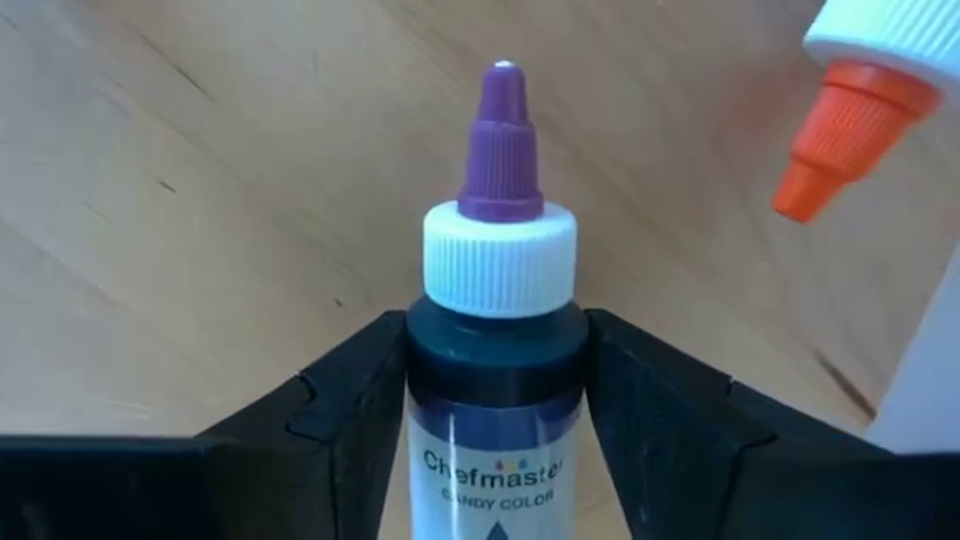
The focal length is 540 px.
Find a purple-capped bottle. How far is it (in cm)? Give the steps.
Location: (498, 323)
Edge pixels: (420, 300), (571, 300)
Apparent span = 571 - 420 = 151 px
Physical span: about 2.7 cm
Depth = focal length * physical span / apparent span = 540 * 2.7 / 151 = 9.7 cm
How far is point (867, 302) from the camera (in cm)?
10.9
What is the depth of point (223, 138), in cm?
10.9
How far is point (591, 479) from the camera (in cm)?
12.8
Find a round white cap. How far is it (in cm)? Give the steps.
Location: (498, 265)
Edge pixels: (423, 260), (576, 260)
Apparent span = 576 - 423 = 153 px
Physical span: about 2.6 cm
Depth = focal length * physical span / apparent span = 540 * 2.6 / 153 = 9.2 cm
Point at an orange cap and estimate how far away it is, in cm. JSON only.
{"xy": [877, 100], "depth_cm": 7.6}
